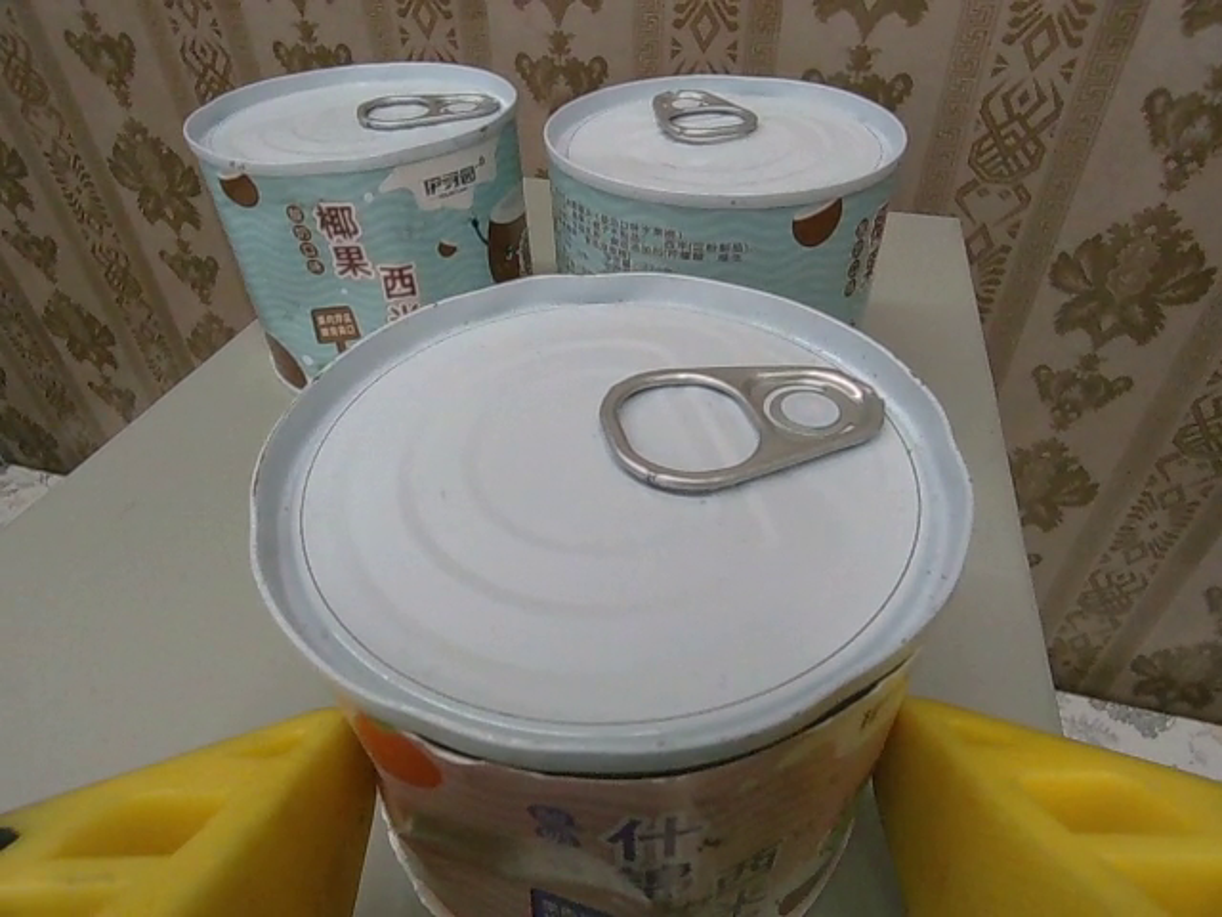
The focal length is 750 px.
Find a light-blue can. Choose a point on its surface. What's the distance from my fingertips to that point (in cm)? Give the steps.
Where the fingertips would meet: pixel (626, 742), depth ≈ 9.3 cm
Light-blue can: pixel (736, 180), depth ≈ 13.8 cm
Forward = object depth - fingertip depth = 13.8 - 9.3 = 4.5 cm
Right of the fingertips ≈ 2.1 cm
Down from the fingertips ≈ -8.7 cm
Distance = √(forward² + right² + down²) = √(4.5² + 2.1² + (-8.7)²) = 10.0 cm
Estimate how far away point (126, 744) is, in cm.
11.9
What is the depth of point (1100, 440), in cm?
41.0
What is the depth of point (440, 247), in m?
0.16
